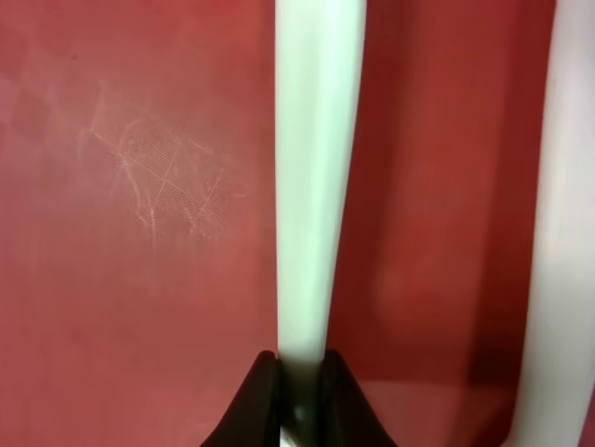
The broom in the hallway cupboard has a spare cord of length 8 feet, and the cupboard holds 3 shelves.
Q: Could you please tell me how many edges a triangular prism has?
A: A triangular prism has nine edges.
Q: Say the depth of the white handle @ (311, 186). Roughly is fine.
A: About 8 cm.
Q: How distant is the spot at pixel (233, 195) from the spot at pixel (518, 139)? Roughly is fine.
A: About 6 cm.
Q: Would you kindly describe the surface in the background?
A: A red, scuffed surface
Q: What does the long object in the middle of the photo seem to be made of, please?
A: It seems to be made of smooth plastic, though that is hard to confirm from the photo.
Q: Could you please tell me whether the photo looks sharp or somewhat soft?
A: Somewhat soft and blurry
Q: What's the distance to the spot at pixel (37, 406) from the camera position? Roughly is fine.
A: About 13 cm.
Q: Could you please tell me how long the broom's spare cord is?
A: The broom's spare cord is 8 feet long.
